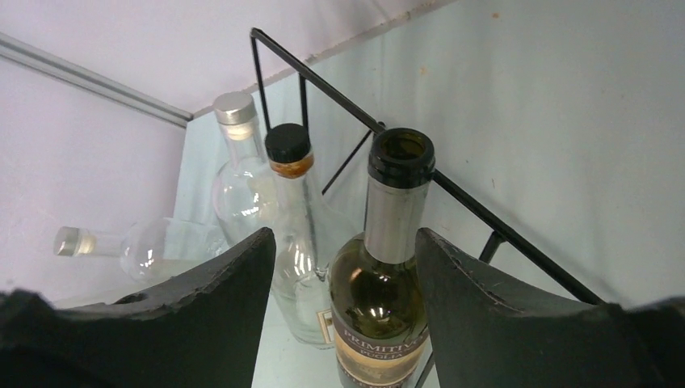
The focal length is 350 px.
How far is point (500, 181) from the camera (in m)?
0.344
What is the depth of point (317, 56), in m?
0.563
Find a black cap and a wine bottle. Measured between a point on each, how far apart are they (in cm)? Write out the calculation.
Black cap: pixel (286, 141), depth ≈ 21.3 cm
Wine bottle: pixel (376, 299), depth ≈ 19.9 cm
Offset in the image plane ≈ 10.7 cm
Depth offset = 21.3 - 19.9 = 1.4 cm
Distance = √(offset in the image plane² + depth offset²) = √(10.7² + 1.4²) = 10.8 cm
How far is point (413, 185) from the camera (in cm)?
14.5
